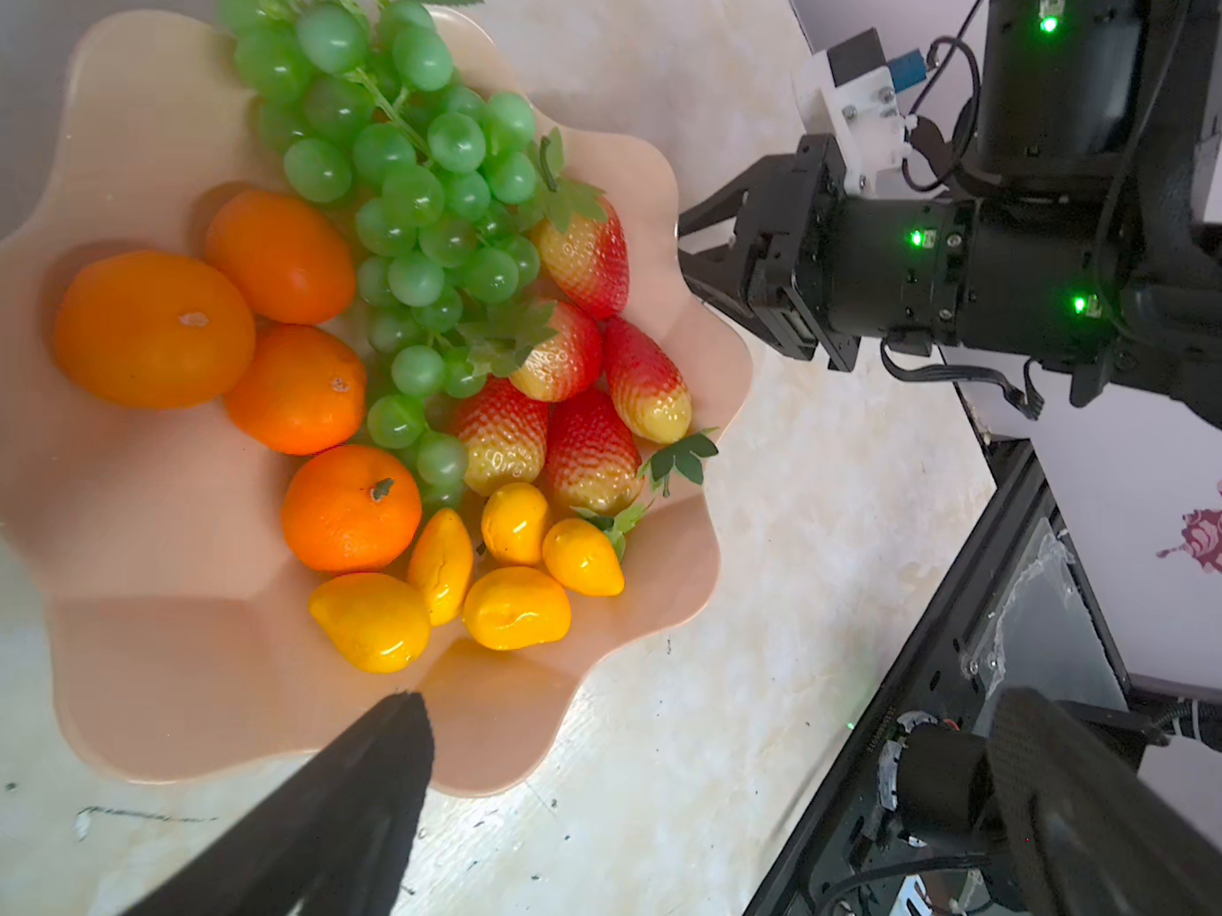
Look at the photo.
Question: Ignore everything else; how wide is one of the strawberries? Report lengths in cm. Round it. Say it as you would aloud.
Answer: Four centimetres.

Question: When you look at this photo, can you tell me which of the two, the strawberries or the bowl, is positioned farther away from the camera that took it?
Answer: The strawberries.

